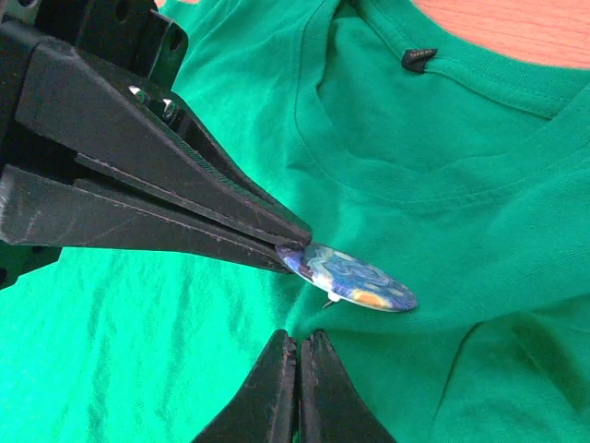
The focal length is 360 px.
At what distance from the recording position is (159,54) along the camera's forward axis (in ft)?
0.41

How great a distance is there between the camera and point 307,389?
0.07 meters

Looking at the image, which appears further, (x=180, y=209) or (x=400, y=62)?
(x=400, y=62)

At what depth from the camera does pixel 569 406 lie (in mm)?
118

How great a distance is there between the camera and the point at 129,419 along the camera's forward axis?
0.20 metres

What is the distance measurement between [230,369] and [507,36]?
21.6cm

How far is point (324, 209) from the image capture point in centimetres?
17.5

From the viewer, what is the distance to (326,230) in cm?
16.8

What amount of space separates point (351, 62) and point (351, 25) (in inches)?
1.10

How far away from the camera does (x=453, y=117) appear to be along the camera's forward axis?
6.69 inches

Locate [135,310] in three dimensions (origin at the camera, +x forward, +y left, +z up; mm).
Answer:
(232, 103, -59)

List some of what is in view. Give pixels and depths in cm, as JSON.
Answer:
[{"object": "shirt", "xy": [139, 370], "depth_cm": 21.4}, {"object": "brooch", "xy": [355, 280], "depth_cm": 9.6}, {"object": "collar", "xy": [369, 180], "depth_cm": 17.4}]

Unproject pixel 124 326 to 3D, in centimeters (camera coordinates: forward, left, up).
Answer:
(23.2, 11.0, -6.9)

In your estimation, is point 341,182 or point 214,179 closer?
point 214,179

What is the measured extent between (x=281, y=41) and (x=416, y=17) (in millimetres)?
84

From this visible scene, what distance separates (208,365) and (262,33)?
0.730 ft

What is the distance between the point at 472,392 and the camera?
0.13m

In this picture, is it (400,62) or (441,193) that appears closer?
(441,193)
